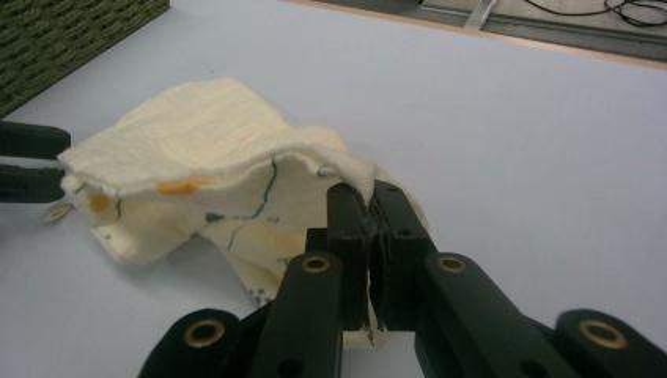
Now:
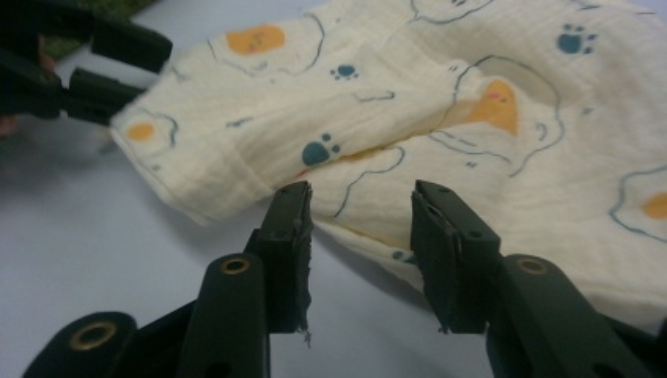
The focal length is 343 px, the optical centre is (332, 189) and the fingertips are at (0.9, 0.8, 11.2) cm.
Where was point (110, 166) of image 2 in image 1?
[56, 235]
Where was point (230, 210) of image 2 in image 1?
[162, 254]
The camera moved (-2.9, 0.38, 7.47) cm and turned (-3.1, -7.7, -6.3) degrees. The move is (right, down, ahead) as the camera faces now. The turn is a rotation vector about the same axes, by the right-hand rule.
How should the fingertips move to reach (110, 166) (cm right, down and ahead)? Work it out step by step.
In image 1: (56, 235)
Lens distortion: too large to triangulate
Depth by eye ~ 17.9 cm
Right of the camera ~ -11.7 cm
Down from the camera ~ -1.3 cm
Offset = (right, down, depth) - fingertips = (-11.7, -1.3, 17.9) - (0.9, 0.8, 11.2) = (-12.6, -2.1, 6.7) cm
Would the fingertips close on that exact spot? no
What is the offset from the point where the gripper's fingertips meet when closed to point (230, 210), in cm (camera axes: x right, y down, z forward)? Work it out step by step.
In image 1: (162, 254)
Lens distortion: small, but the point shifts too little to triangulate reliably
Depth by eye ~ 13.5 cm
Right of the camera = (x - centre x) * depth / focal length = (230 - 332) * 13.5 / 343 = -4.0 cm
Down from the camera = (y - centre y) * depth / focal length = (210 - 189) * 13.5 / 343 = 0.8 cm
Offset = (right, down, depth) - fingertips = (-4.0, 0.8, 13.5) - (0.9, 0.8, 11.2) = (-4.9, 0.0, 2.3) cm
Would the fingertips close on that exact spot? no
